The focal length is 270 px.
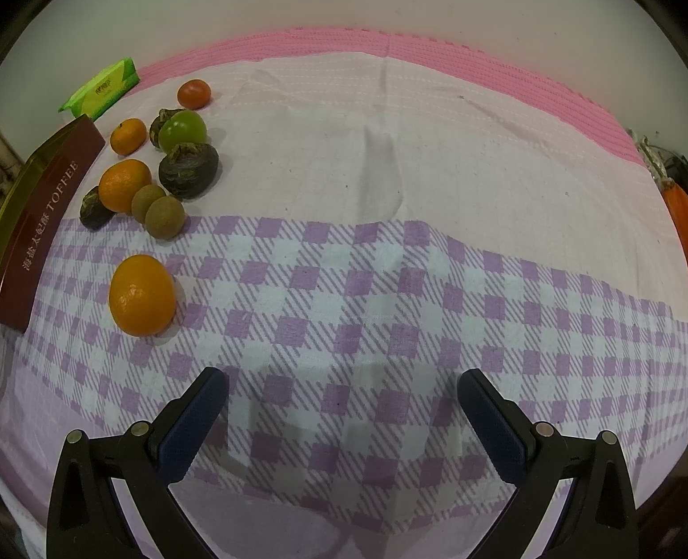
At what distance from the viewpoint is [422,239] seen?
0.12m

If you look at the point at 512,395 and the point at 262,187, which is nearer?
the point at 512,395

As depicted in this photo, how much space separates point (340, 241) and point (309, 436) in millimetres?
92

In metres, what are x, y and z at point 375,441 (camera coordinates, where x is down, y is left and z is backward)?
(0.061, -0.012, -0.090)

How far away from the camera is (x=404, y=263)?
0.12 meters

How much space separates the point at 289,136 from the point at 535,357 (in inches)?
8.04

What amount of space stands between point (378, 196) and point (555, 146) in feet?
0.69

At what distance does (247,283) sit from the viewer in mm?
126

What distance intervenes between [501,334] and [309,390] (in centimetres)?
9.5

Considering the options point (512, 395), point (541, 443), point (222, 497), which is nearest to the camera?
point (541, 443)

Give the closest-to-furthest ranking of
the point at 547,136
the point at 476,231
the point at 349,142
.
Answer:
the point at 476,231, the point at 349,142, the point at 547,136

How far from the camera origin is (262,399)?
0.346 feet

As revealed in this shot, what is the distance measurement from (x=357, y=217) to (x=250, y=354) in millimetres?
86

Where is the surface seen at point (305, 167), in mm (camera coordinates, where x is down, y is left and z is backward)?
(-69, 23, -157)

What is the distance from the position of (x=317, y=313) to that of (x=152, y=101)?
1.135 ft

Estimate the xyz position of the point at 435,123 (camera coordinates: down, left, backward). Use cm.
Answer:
(-12.0, -7.0, -17.8)

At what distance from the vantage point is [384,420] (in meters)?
0.09

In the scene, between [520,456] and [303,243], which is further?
[303,243]

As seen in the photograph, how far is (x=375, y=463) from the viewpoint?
8.6cm

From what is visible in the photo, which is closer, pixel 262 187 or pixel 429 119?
pixel 262 187

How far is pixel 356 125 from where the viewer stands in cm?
17.4

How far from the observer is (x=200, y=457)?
0.304ft

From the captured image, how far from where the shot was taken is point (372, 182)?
0.492 feet
